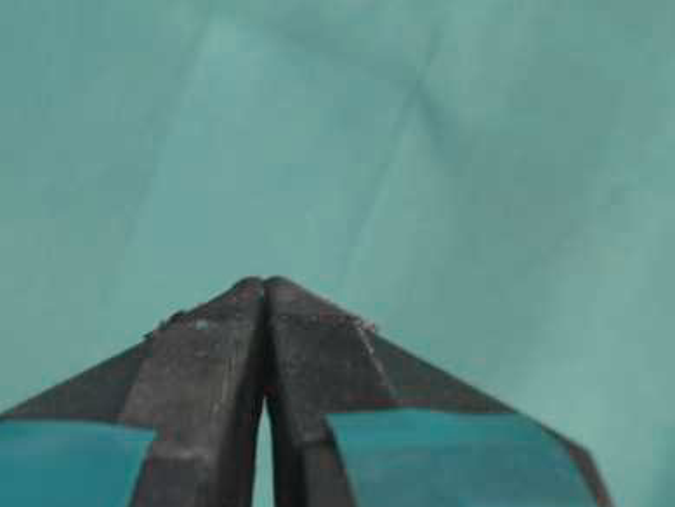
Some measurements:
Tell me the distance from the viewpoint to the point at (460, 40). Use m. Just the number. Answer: 0.424
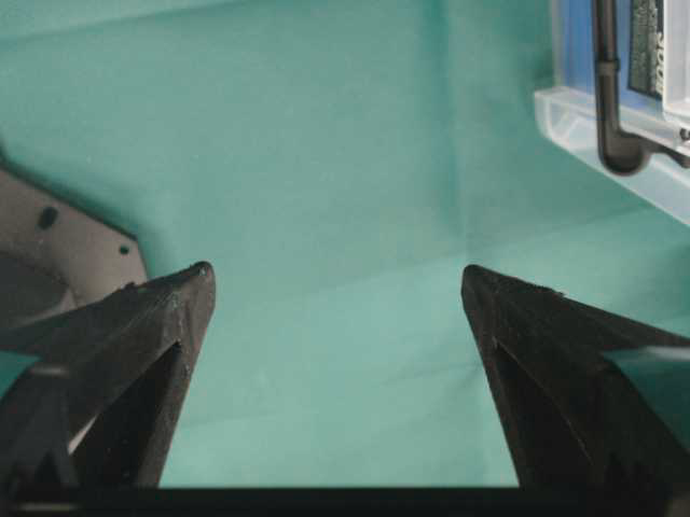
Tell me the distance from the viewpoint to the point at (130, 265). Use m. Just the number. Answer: 0.371
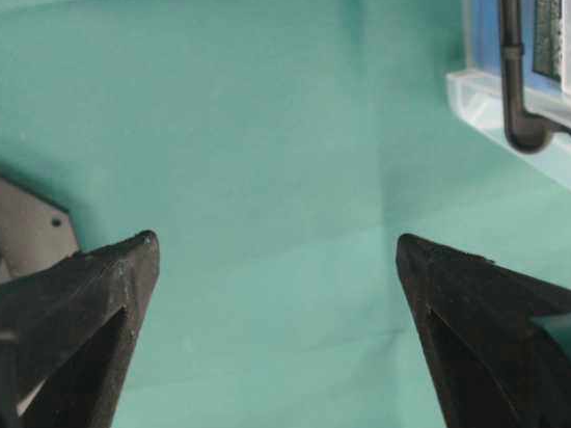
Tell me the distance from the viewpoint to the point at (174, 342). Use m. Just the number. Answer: 0.432
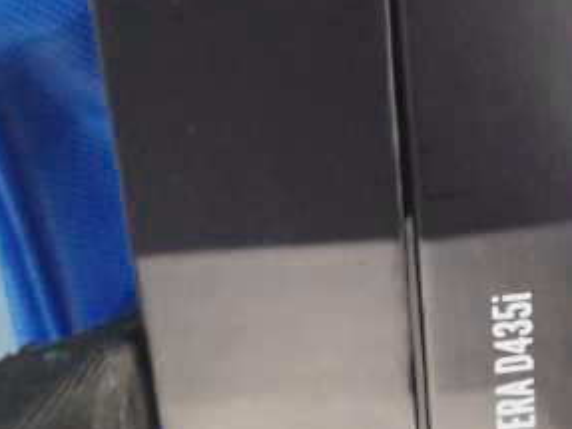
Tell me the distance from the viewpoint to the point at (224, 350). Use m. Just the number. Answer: 0.147
